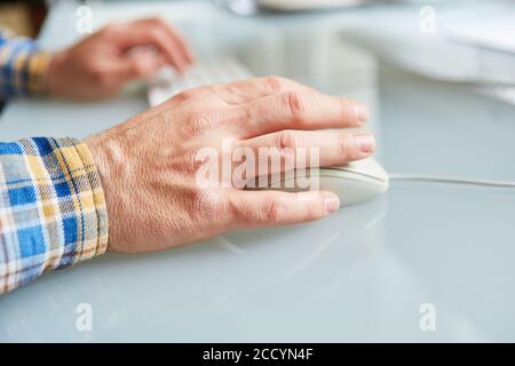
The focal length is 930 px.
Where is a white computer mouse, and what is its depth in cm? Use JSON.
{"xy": [351, 181], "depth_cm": 66.0}
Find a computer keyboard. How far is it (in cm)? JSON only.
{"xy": [196, 78], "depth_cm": 93.7}
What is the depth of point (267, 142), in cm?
64.1
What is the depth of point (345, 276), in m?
0.600
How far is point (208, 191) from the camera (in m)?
0.624
